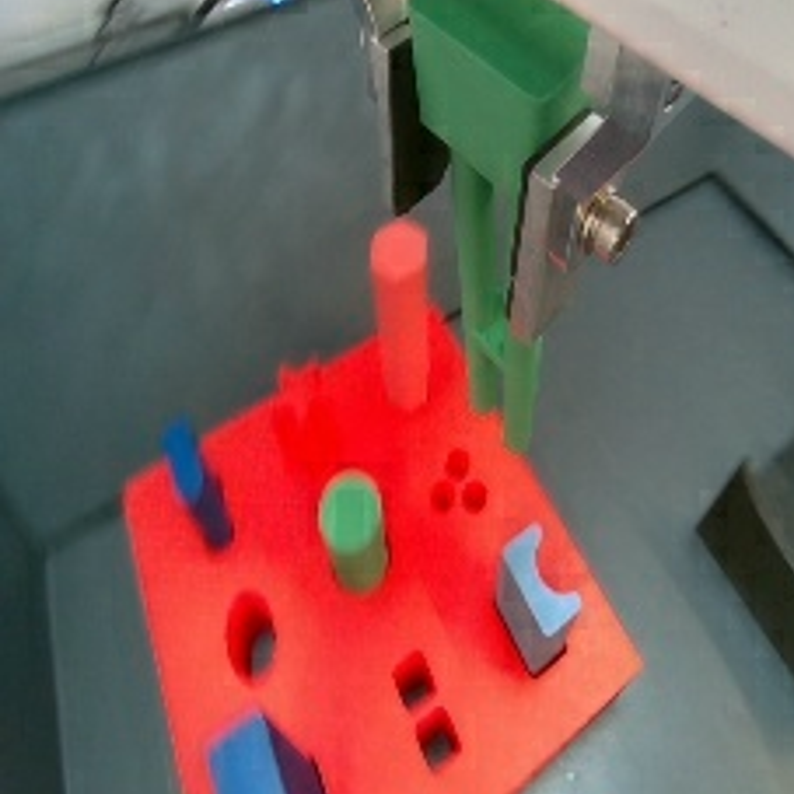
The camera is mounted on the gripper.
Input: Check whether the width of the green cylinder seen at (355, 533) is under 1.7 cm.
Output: no
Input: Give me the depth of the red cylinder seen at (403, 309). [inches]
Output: 12.3 in
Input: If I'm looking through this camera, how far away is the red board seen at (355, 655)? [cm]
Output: 30.1 cm
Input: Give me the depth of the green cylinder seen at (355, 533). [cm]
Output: 28.1 cm
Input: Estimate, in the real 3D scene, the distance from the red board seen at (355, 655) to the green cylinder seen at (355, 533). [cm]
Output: 5.9 cm
